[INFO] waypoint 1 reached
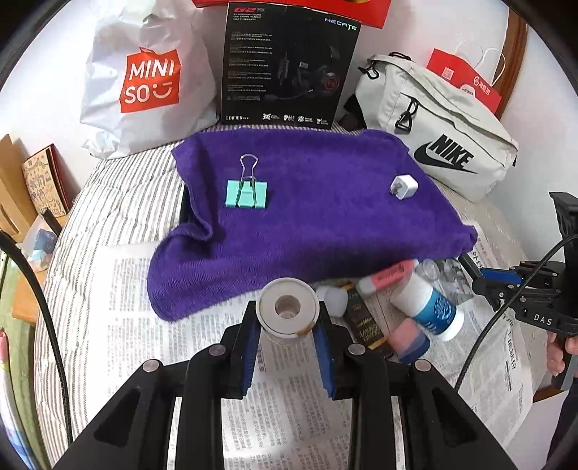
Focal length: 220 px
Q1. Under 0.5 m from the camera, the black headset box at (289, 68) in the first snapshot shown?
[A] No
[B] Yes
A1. B

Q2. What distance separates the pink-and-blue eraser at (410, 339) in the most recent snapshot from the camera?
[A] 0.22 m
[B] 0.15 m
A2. B

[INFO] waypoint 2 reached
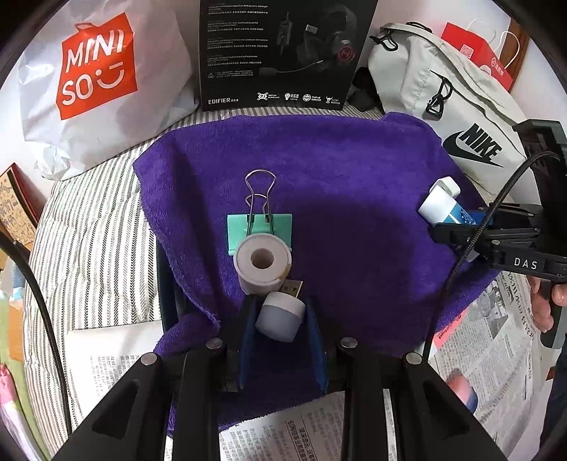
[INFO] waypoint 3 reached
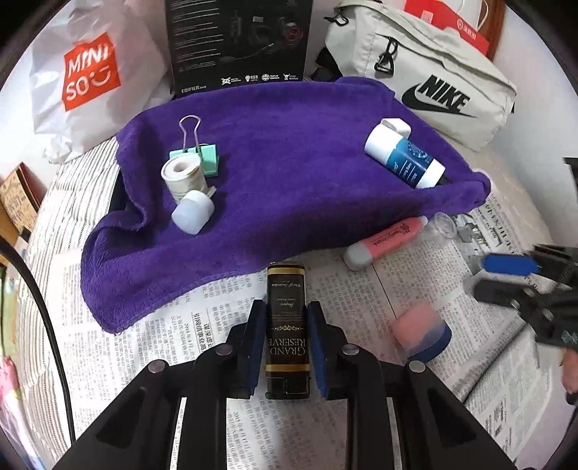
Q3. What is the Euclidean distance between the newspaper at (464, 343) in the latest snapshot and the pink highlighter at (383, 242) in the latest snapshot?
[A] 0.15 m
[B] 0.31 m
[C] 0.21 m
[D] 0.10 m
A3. D

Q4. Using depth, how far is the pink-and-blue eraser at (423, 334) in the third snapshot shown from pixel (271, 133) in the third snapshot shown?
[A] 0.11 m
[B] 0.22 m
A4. B

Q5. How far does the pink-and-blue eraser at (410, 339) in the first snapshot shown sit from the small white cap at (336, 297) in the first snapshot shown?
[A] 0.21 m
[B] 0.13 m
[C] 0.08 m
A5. C

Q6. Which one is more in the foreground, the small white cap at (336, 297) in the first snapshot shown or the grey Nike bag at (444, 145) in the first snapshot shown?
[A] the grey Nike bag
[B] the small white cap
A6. B

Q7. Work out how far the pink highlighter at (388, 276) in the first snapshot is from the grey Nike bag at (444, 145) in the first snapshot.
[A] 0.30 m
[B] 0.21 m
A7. A

